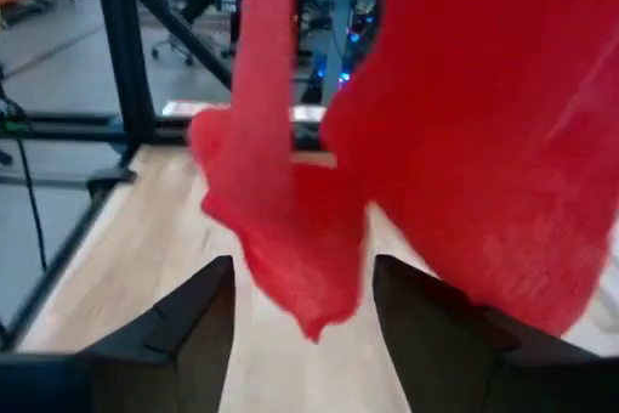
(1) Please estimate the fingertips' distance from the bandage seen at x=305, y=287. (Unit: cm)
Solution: about 0.4 cm
